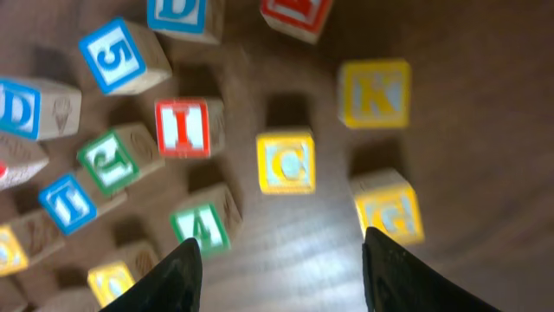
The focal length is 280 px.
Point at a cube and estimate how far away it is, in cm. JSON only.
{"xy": [189, 117], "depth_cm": 14.9}
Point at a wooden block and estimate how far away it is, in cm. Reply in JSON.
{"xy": [39, 100], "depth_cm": 15.8}
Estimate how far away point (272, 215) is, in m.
0.188
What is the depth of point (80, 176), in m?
0.170
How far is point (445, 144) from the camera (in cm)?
16.5
